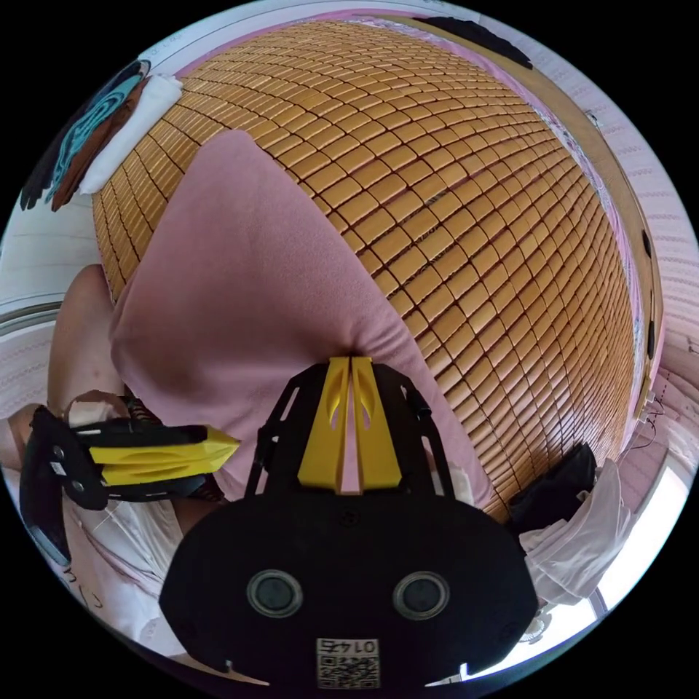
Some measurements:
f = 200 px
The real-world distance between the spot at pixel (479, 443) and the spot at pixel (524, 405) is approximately 8.9 centimetres.
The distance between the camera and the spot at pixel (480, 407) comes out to 22.2 centimetres.
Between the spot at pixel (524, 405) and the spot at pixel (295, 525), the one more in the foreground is the spot at pixel (295, 525).
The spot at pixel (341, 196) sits 16.7 centimetres from the camera.
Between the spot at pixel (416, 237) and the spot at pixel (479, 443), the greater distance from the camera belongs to the spot at pixel (479, 443).
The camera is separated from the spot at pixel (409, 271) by 18.6 centimetres.
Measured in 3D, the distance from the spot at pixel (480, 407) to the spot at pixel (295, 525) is 25.5 centimetres.
